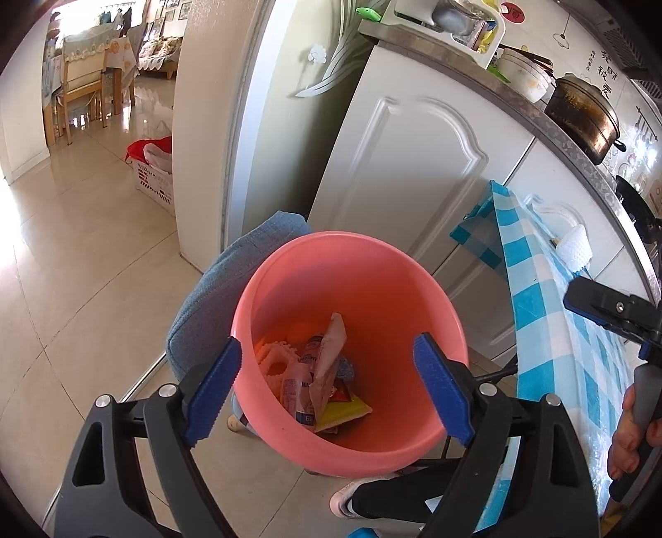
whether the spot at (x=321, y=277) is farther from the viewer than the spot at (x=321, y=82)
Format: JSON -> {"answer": false}
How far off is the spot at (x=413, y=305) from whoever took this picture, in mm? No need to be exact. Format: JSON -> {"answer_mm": 276}
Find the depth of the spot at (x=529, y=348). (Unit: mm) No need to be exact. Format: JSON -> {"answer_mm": 188}
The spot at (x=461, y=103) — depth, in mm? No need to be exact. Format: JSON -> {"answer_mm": 388}
